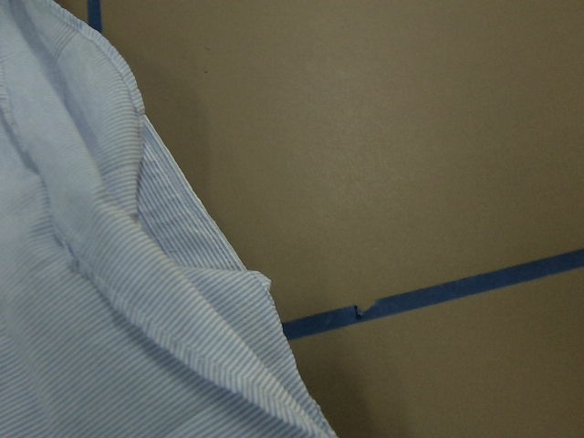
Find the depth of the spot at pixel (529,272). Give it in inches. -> Around 9.3 inches
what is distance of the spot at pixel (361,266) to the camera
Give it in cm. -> Around 23.8 centimeters
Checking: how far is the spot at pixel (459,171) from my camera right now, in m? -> Around 0.262 meters
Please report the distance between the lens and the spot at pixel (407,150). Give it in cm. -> Around 26.9 centimeters
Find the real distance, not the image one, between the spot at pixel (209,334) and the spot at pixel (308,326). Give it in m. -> Around 0.053 meters
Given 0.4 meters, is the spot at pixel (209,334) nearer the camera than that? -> Yes
